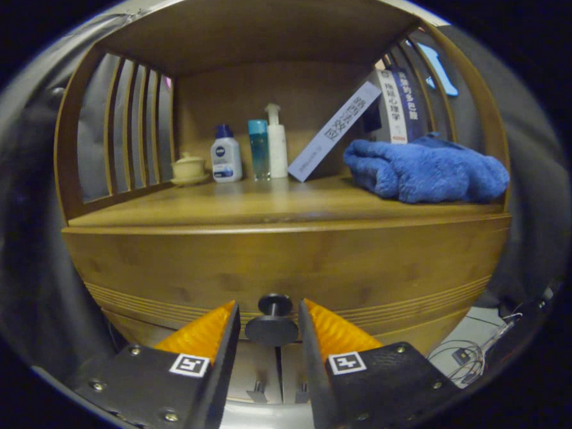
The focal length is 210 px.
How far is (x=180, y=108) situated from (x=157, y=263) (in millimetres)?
500

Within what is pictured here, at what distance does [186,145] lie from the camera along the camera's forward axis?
1.535 ft

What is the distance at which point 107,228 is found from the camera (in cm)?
15.0

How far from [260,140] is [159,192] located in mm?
236

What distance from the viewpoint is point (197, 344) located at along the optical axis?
0.255 feet

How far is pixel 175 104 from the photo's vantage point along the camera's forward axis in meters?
0.42

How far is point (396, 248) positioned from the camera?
0.452ft

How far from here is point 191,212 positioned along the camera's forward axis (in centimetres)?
16.5

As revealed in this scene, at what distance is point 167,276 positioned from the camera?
0.483 feet

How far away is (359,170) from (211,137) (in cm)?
39.3

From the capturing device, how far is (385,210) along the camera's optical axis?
14.5 centimetres

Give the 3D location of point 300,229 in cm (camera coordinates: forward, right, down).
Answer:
(13.5, 1.0, 1.1)

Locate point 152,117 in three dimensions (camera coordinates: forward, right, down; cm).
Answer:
(34.1, -28.4, -24.9)

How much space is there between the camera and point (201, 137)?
0.46 m

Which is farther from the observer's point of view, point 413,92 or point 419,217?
point 413,92

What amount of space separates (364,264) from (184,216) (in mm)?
144

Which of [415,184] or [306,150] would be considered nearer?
[415,184]

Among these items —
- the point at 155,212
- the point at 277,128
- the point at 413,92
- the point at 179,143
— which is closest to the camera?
the point at 155,212

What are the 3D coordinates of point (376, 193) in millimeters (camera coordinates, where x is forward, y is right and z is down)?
(188, 87, -24)

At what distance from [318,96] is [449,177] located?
425mm

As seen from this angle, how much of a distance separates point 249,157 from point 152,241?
0.38m

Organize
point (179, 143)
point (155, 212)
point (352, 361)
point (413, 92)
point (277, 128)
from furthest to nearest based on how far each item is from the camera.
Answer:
1. point (179, 143)
2. point (277, 128)
3. point (413, 92)
4. point (155, 212)
5. point (352, 361)

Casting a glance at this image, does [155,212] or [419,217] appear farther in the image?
[155,212]
